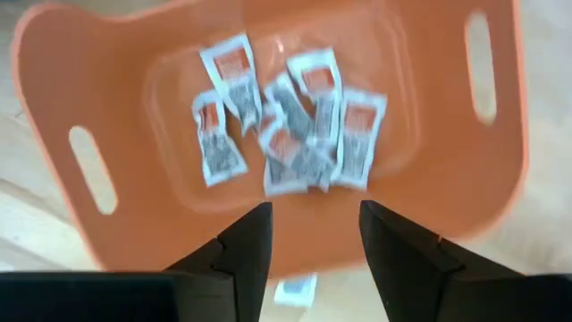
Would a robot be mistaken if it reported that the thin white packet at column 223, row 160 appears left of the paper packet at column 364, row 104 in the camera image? no
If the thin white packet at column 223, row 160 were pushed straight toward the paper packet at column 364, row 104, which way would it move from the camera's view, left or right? right
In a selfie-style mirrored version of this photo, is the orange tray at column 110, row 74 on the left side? no
